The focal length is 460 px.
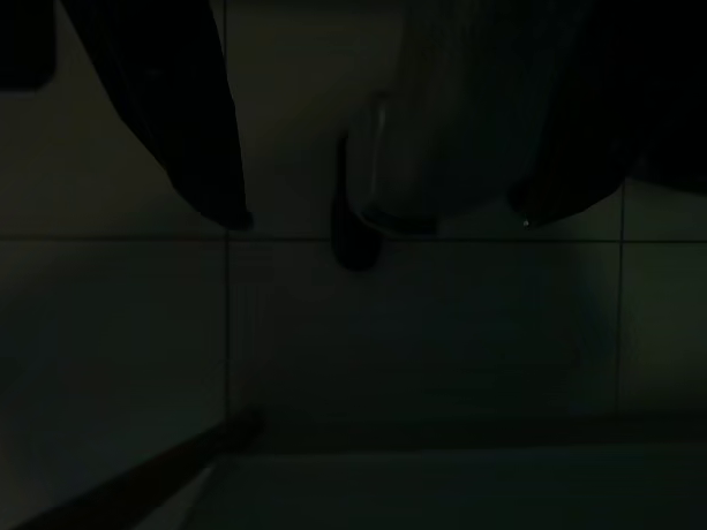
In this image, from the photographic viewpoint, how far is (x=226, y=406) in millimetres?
598

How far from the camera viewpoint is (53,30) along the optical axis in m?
0.59

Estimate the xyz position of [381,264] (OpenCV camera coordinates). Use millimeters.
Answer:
(37, 0, 621)

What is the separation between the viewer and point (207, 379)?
587mm

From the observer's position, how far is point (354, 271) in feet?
2.03

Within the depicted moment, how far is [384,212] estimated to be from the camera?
250mm

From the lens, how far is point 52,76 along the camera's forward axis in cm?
59.2

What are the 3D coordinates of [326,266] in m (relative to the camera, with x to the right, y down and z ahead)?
(-0.036, 0.003, 0.616)

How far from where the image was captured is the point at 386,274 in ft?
2.03

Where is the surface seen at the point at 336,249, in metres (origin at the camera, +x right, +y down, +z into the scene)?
(-0.023, -0.020, 0.609)

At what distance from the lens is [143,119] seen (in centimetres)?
7.6

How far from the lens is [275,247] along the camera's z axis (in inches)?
23.72
